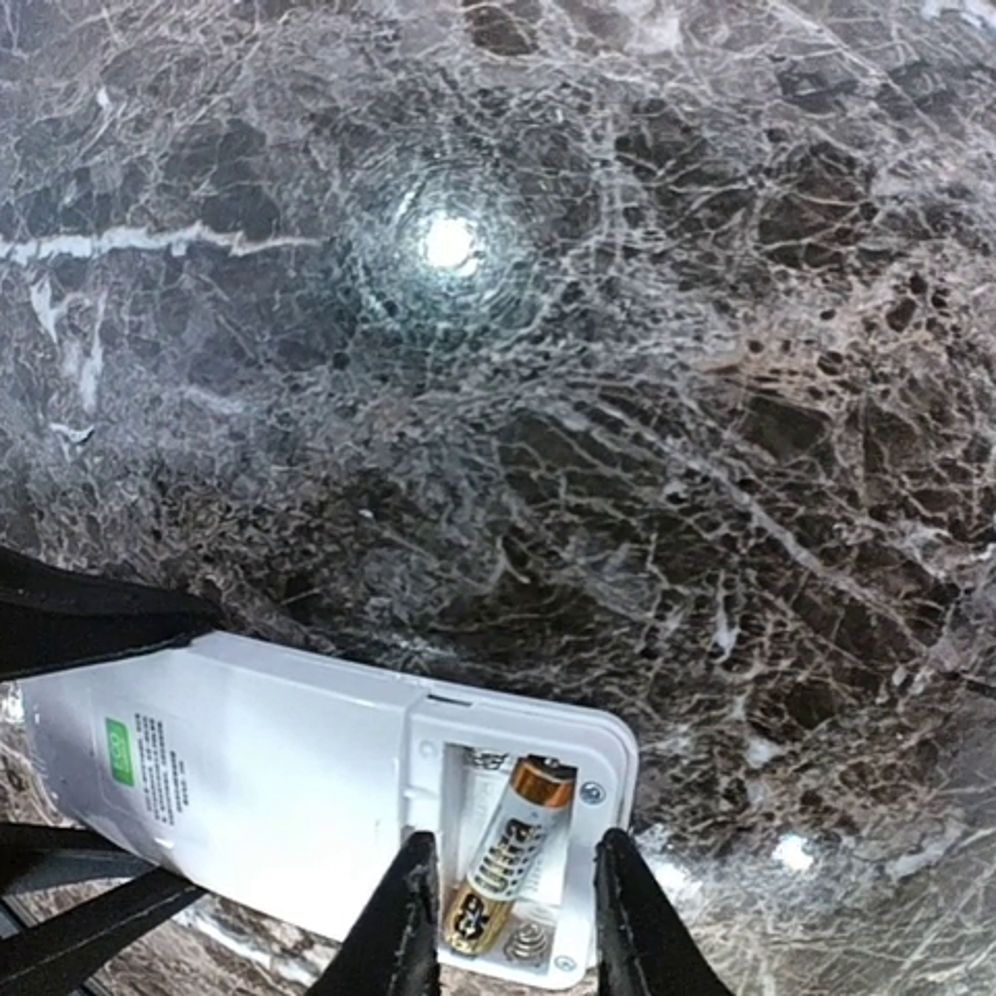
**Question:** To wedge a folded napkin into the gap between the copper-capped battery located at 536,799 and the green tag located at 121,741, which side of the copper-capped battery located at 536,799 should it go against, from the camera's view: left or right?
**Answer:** Left

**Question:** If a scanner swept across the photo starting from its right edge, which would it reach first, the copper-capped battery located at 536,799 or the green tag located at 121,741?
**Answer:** The copper-capped battery

